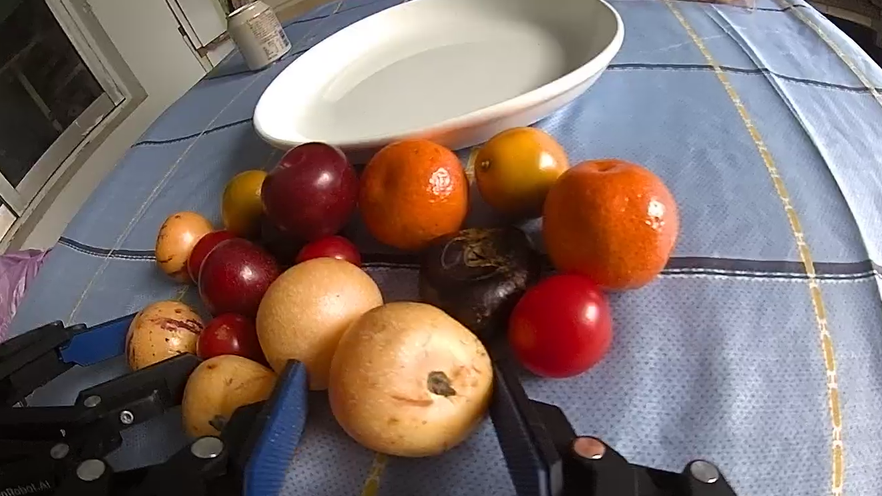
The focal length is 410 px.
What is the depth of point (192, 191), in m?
0.31
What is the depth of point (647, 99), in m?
0.19
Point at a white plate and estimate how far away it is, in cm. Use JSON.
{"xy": [460, 67], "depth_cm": 26.5}
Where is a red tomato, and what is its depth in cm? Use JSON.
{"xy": [560, 323], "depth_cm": 10.7}
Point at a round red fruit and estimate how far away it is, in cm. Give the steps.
Position in the image: (311, 190)
Edges: (280, 230), (343, 153)
Apparent span = sqrt((343 - 280)^2 + (230 - 153)^2) = 99 px
Real span ≈ 3.9 cm
Distance from the camera = focal length * real span / apparent span = 410 * 3.9 / 99 = 16.2 cm
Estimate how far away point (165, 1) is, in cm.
112.0
